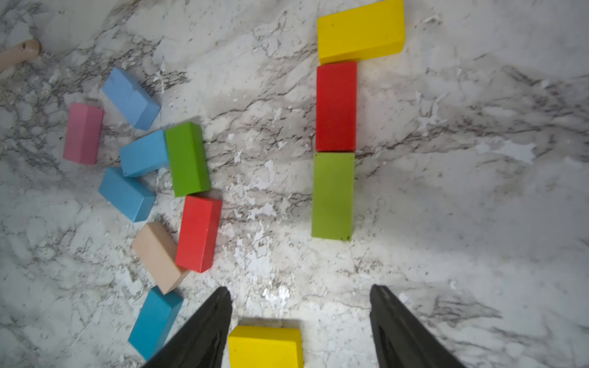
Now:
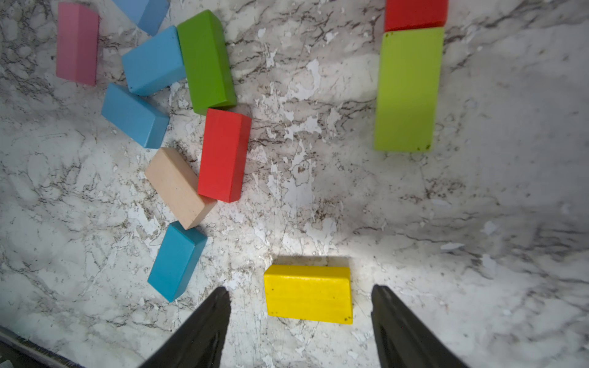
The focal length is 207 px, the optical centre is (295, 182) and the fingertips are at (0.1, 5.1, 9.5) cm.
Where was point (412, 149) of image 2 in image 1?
[338, 238]
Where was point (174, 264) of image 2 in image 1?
[153, 324]
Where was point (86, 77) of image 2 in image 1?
[88, 159]
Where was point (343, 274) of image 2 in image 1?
[292, 337]
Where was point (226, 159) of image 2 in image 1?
[200, 235]
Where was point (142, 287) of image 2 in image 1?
[122, 344]
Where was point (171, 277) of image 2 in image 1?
[149, 336]
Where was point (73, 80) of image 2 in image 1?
[76, 161]
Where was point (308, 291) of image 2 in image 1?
[264, 352]
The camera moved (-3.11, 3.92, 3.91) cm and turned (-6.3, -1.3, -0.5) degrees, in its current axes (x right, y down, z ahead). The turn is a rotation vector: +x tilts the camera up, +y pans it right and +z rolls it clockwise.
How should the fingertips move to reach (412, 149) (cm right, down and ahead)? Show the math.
Same point in image 1: (338, 238)
Lens distortion: small
Without the rotation = (338, 238) rotated by (6.3, 1.3, 0.5) degrees = (341, 215)
Disparity in x = 341 - 412 = -71 px
Pixels from centre = 341 - 295 = 46 px
Depth = (focal length * move right - pixels from centre * move ahead) / disparity = (207 * (-3.11) - 46 * 3.91) / (-71) = (-643.77 - 179.86) / (-71) = -823.63 / (-71) = 11.6 cm
Right of the camera: about 6.5 cm
Down from the camera: about -1.7 cm
From the fingertips = (right, down, depth) - fingertips = (6.5, -1.7, 11.6) - (0.1, 5.1, 9.5) = (6.4, -6.8, 2.1) cm
Between the fingers? no
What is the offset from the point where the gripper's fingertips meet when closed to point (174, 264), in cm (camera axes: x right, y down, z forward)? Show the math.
Same point in image 1: (153, 324)
Lens distortion: small, but non-square pixels can throw off triangulation
Depth: about 17.1 cm
Right of the camera: about -10.1 cm
Down from the camera: about 6.3 cm
From the fingertips = (right, down, depth) - fingertips = (-10.1, 6.3, 17.1) - (0.1, 5.1, 9.5) = (-10.2, 1.2, 7.6) cm
Between the fingers? no
